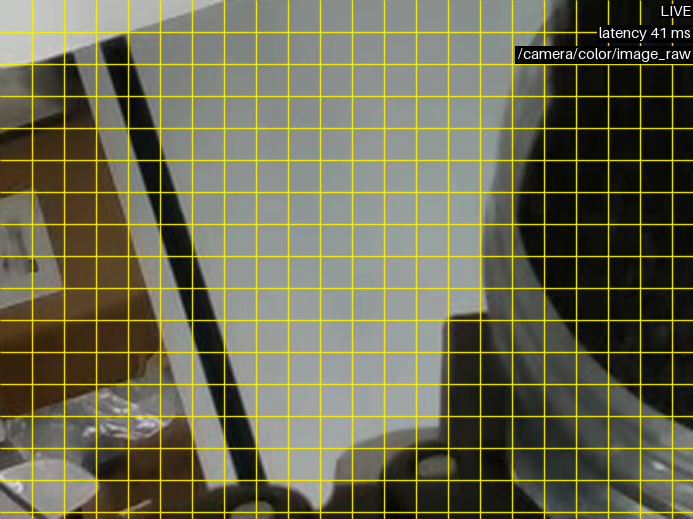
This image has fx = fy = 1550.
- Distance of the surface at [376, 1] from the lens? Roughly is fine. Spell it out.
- One hundred sixteen centimetres
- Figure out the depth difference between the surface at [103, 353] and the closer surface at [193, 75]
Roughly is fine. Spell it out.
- Twenty-five centimetres
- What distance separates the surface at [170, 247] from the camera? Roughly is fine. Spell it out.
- One hundred six centimetres
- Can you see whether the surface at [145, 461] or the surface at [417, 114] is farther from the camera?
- The surface at [145, 461]
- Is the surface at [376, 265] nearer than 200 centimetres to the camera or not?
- Yes
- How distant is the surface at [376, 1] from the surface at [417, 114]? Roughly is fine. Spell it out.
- Nine centimetres
